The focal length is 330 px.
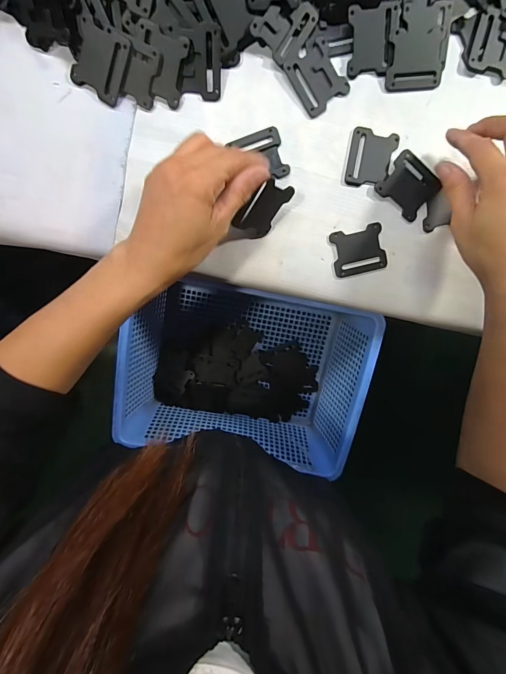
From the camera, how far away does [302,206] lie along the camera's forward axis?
313 millimetres

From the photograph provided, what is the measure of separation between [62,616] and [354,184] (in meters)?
0.362

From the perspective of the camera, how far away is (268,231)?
1.032 ft

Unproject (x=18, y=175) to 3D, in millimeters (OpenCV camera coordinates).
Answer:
(-213, -147, 299)

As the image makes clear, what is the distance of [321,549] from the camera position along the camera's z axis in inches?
8.42

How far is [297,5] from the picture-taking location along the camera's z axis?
0.906ft

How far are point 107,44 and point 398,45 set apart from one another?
0.811ft

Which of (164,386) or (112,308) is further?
(164,386)

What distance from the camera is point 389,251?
1.053 feet

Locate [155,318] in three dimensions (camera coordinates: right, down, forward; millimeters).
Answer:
(-138, -26, 468)

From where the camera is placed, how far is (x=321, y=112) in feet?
0.987

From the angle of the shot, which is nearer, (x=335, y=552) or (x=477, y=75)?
(x=335, y=552)

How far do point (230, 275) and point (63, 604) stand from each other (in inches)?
10.01

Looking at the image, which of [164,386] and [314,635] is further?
[164,386]

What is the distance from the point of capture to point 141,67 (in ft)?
0.912

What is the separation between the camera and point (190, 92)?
0.959 ft

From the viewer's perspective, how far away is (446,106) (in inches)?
12.08

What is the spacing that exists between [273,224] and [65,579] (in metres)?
0.293

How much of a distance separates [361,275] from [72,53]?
32.0 cm

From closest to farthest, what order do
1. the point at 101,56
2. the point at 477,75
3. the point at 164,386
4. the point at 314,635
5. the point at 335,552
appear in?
1. the point at 314,635
2. the point at 335,552
3. the point at 101,56
4. the point at 477,75
5. the point at 164,386

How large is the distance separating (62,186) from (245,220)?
171 mm

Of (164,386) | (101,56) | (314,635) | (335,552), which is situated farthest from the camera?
(164,386)

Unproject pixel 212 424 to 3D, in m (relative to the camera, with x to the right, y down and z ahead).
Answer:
(-0.059, 0.127, 0.478)
